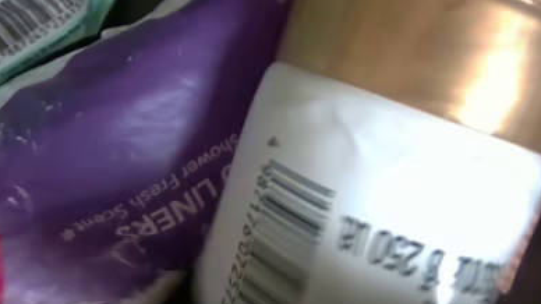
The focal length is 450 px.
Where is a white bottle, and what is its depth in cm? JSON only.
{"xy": [428, 85], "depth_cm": 5.9}
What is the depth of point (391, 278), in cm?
6.0
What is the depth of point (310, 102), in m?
0.064
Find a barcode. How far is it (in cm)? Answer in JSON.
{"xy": [294, 204], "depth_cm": 6.3}
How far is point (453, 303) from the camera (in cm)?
6.1
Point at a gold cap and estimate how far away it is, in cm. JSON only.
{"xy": [462, 3], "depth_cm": 5.7}
